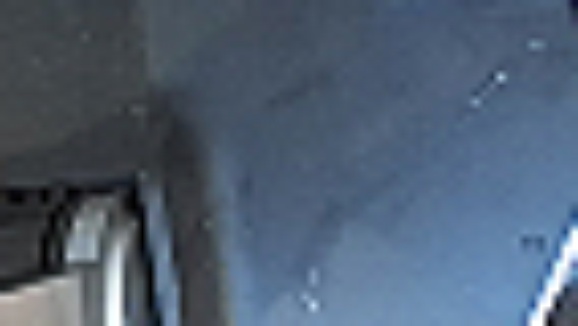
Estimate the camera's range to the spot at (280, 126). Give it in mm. 403
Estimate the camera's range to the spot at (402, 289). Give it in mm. 390
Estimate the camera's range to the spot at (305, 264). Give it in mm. 395
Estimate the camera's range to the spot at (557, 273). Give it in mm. 386
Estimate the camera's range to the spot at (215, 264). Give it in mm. 398
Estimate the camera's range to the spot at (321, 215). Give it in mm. 397
